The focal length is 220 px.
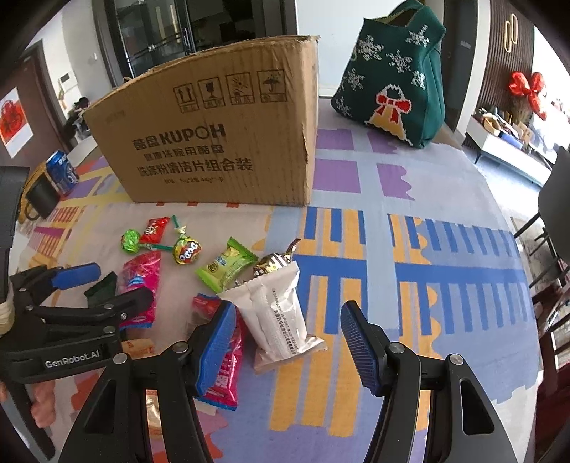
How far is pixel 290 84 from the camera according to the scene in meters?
0.108

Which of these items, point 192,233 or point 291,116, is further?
point 192,233

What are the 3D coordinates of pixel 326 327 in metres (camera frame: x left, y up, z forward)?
(-0.027, -0.058, 0.147)

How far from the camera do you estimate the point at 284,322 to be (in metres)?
0.120

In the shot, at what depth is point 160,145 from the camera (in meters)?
0.158

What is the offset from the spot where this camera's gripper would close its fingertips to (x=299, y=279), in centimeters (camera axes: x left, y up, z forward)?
(-0.8, 1.0, 4.0)

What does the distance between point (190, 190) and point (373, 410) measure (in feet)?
0.829

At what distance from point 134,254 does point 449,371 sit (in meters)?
0.269

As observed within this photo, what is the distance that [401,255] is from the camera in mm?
174

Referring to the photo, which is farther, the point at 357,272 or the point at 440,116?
the point at 440,116

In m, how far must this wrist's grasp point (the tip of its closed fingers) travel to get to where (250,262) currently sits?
0.060

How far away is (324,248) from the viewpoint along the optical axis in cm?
18.4

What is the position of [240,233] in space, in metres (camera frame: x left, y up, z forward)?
(0.044, 0.011, 0.199)

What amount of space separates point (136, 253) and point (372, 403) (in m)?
0.254

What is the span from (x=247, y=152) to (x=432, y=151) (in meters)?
0.284

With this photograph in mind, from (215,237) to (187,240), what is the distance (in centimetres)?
3.2

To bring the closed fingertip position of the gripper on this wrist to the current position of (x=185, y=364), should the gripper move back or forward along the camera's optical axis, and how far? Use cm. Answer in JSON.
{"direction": "back", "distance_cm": 6.2}

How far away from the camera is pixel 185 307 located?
16.2 centimetres

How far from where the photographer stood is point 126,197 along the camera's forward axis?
0.839 feet

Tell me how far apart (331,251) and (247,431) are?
0.156 m

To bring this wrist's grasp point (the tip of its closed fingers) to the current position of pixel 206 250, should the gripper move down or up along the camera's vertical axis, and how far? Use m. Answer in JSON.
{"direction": "up", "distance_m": 0.032}

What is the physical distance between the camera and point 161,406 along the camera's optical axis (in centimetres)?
4.3

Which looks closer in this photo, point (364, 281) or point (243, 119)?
point (243, 119)

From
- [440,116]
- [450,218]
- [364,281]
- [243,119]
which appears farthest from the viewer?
[440,116]

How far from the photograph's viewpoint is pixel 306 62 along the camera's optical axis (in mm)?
102

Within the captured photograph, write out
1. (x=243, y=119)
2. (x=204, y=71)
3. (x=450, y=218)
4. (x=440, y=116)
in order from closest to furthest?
1. (x=204, y=71)
2. (x=243, y=119)
3. (x=450, y=218)
4. (x=440, y=116)

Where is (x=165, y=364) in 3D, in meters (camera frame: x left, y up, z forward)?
(0.044, -0.043, 0.062)
